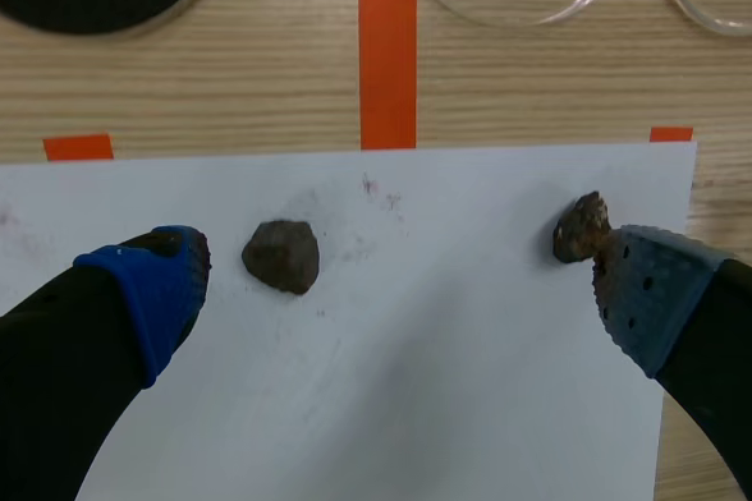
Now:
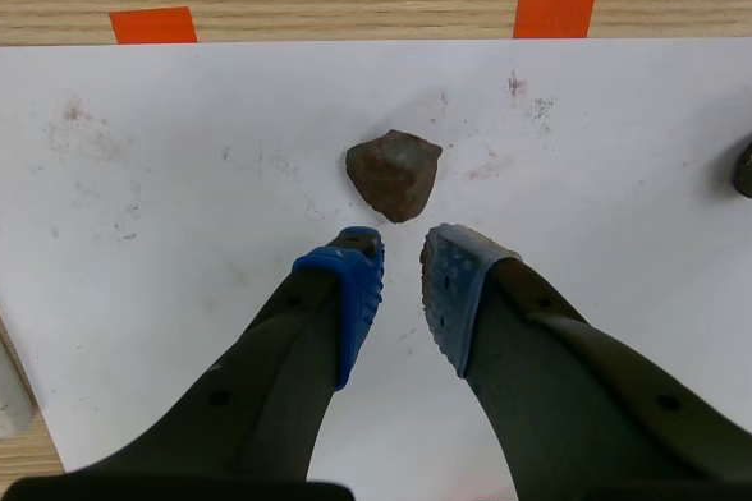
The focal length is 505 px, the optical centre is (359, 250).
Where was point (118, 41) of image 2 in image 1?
[48, 159]
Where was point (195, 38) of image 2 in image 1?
[112, 156]
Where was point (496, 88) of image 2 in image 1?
[354, 188]
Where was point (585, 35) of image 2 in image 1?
[414, 146]
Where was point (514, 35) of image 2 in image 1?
[362, 148]
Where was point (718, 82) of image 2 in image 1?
[520, 178]
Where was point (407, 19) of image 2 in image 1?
[279, 139]
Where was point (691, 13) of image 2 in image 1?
[487, 130]
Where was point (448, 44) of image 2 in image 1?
[312, 156]
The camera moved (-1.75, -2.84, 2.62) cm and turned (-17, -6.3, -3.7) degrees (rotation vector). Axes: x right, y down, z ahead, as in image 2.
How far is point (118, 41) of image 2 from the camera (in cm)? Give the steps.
In image 1: (48, 159)
Lens distortion: small
Without the rotation = (48, 159) rotated by (17, 6.3, 3.7) degrees = (103, -18)
Shift in y = -18 - 41 = -59 px
Pixels from centre = -18 - 250 = -268 px
Depth = (focal length × move down - pixels from centre × move ahead) / shift = (505 × (-2.84) - (-268) × 2.62) / (-59) = (-1434.2 - (-702.16)) / (-59) = -732.04 / (-59) = 12.4 cm
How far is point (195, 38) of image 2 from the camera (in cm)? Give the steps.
In image 1: (112, 156)
Lens distortion: small
Without the rotation = (112, 156) rotated by (17, 6.3, 3.7) degrees = (167, -20)
Shift in y = -20 - 38 = -58 px
Pixels from centre = -20 - 250 = -270 px
Depth = (focal length × move down - pixels from centre × move ahead) / shift = (505 × (-2.84) - (-270) × 2.62) / (-58) = (-1434.2 - (-707.4)) / (-58) = -726.8 / (-58) = 12.5 cm
